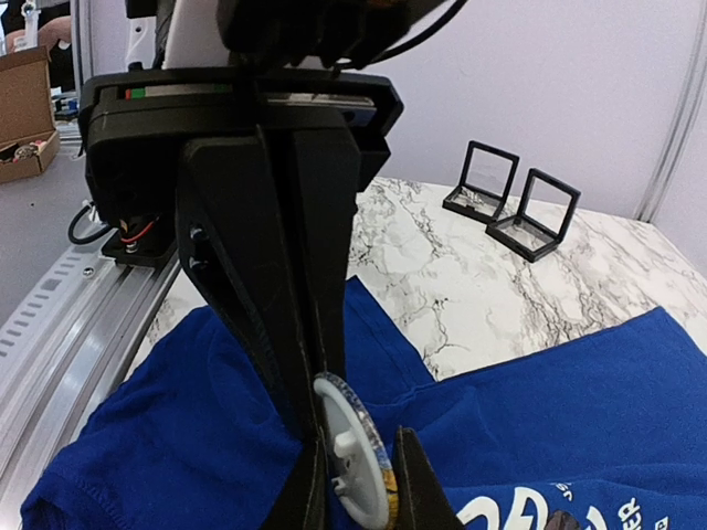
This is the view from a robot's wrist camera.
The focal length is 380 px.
The brooch at pixel (359, 441) appears at a camera distance of seven centimetres.
In camera coordinates, the point at (431, 481) has a depth of seven centimetres.
From the lens, the point at (640, 419) is about twenty-one centimetres away.
As the crow flies, the point at (309, 127) to the point at (76, 316) is twenty-five centimetres.
The range from the camera to the point at (76, 316) is twenty-four centimetres.
The point at (41, 59) lies at roughly forty-two centimetres from the camera.
